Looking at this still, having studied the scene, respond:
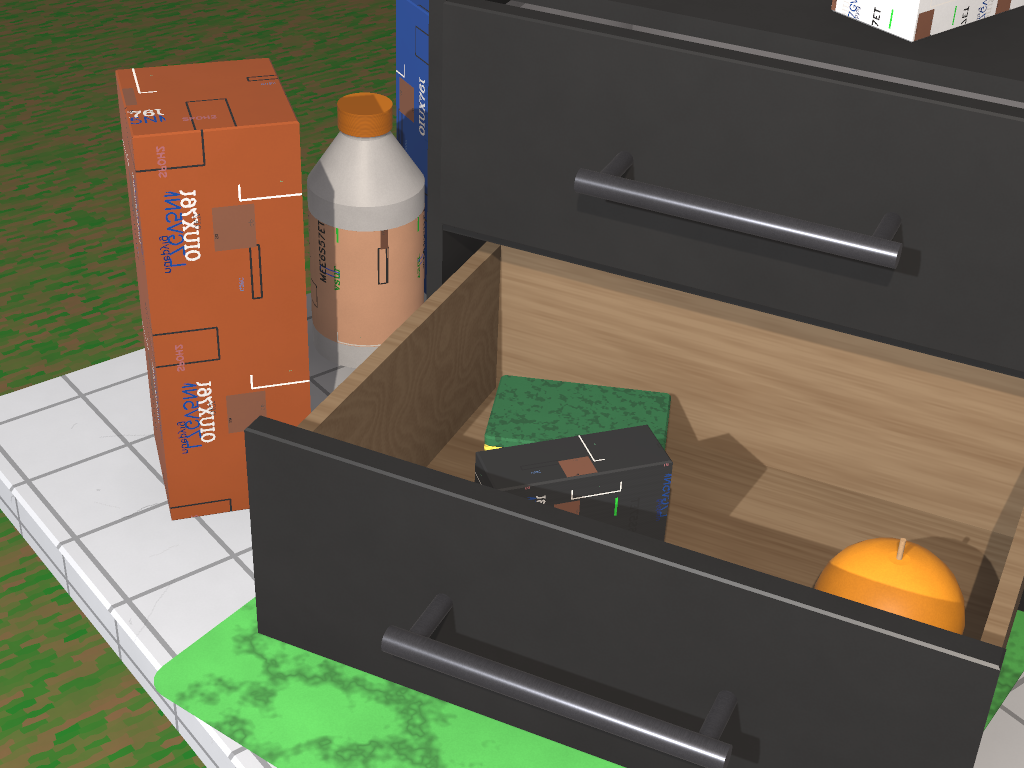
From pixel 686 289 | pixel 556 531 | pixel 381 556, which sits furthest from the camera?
pixel 686 289

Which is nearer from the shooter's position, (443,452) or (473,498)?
(473,498)

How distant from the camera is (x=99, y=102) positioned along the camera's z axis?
2.957 m

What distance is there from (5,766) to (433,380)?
1.012 metres

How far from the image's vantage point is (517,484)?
0.681m

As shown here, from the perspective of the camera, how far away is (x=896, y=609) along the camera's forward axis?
669 mm

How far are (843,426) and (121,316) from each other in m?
1.702

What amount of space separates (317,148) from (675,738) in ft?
7.666

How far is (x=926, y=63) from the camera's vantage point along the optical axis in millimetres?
655

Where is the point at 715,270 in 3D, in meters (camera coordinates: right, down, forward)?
(0.093, -0.052, 0.732)

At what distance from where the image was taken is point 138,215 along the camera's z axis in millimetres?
719

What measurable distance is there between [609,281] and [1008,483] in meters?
0.221

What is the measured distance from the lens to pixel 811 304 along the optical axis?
72.0cm

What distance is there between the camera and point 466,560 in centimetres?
64.1

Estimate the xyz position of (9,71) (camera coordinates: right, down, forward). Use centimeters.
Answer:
(-96.0, -59.7, 306.0)

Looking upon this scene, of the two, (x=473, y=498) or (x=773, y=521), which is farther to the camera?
(x=773, y=521)

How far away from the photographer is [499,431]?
798 mm

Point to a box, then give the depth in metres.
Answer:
(216, 266), 0.731 metres
